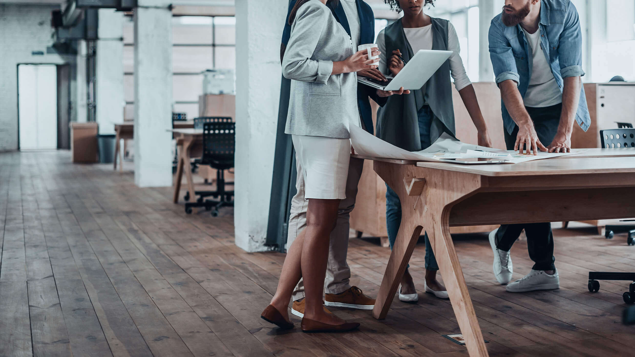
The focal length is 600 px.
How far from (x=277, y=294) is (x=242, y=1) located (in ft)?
7.24

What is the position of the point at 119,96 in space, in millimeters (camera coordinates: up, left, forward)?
(1617, 3899, 11766)

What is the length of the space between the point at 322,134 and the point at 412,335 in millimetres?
795

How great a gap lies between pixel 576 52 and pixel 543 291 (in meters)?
1.09

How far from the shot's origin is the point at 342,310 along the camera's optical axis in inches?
97.7

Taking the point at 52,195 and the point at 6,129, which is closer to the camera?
the point at 52,195

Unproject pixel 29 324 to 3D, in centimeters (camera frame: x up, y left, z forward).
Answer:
(-56, 110, 229)

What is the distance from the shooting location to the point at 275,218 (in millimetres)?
3736

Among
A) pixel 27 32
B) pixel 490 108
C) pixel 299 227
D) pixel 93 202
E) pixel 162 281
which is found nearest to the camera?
pixel 299 227

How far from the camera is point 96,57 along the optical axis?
12.4m

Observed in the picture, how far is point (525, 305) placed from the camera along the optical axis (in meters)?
2.56

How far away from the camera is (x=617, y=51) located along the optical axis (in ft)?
24.7

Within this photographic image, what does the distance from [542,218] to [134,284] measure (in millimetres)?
1915

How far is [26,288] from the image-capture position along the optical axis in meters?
2.83

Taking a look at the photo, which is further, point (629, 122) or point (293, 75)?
point (629, 122)

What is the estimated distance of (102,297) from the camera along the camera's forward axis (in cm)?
266

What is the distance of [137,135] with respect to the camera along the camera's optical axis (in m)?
7.45

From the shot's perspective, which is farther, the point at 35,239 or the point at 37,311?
the point at 35,239

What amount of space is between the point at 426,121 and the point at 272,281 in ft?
3.63

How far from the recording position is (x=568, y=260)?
3412 millimetres

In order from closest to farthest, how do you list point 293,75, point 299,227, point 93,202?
point 293,75, point 299,227, point 93,202

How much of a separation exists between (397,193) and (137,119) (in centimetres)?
588

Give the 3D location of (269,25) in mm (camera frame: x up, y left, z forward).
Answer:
(946, 296, 3688)
